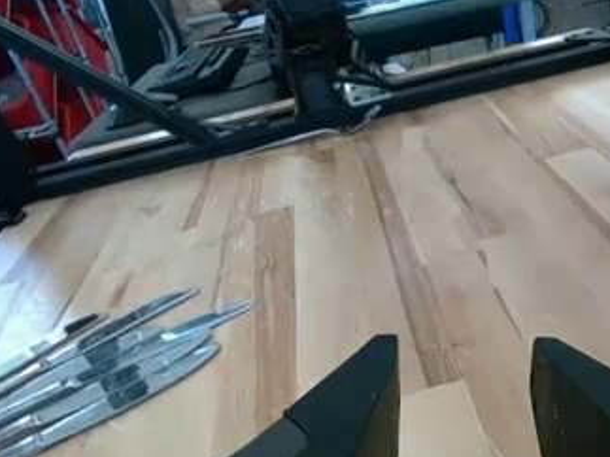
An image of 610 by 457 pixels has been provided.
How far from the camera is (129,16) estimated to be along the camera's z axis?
2.891 metres

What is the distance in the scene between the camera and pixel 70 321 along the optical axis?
47.6 centimetres

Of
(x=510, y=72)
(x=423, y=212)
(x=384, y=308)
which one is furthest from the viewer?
(x=510, y=72)

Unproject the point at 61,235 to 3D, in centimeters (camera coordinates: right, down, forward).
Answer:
(-23.1, 0.8, 64.5)

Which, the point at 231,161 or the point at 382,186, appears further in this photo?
the point at 231,161

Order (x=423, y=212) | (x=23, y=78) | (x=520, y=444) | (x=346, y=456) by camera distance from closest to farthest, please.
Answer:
(x=346, y=456)
(x=520, y=444)
(x=423, y=212)
(x=23, y=78)

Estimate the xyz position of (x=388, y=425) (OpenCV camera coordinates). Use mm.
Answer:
(11, 27, 82)

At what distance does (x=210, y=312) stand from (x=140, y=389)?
0.249ft

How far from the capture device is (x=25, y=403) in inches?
15.42

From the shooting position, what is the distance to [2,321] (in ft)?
1.663

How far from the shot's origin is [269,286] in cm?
44.6

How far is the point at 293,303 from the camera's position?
16.36 inches

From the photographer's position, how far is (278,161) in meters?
0.675

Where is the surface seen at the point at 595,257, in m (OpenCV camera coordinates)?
(0.181, 0.018, 0.359)

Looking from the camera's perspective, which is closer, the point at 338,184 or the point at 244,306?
the point at 244,306

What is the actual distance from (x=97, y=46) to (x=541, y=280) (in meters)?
2.590

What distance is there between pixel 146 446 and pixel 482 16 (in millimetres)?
905

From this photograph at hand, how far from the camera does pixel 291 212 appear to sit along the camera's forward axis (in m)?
0.548

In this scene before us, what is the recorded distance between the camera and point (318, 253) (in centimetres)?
46.7

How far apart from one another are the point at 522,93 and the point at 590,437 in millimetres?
668

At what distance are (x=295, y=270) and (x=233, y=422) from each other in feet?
0.482

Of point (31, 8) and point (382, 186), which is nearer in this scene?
point (382, 186)
